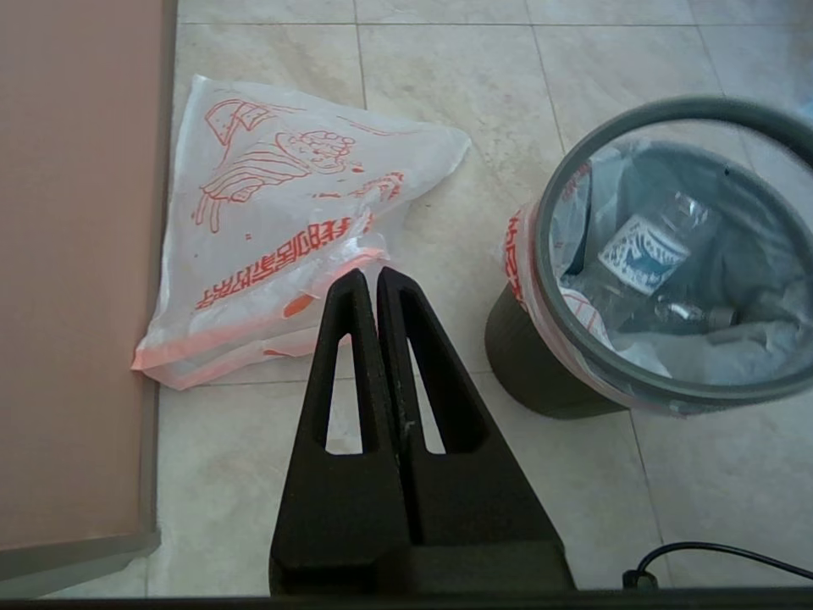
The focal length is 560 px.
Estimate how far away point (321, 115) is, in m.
0.802
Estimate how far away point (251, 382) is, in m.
0.686
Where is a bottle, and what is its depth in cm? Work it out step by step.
Location: (671, 227)
Endpoints: (620, 228), (668, 278)
Span in the image = √((668 − 620)² + (278 − 228)²) = 69 px
True span ≈ 6.5 cm
Distance from the camera = focal length × true span ÷ span in the image = 560 × 6.5 ÷ 69 = 52.8 cm
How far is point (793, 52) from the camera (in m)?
1.012
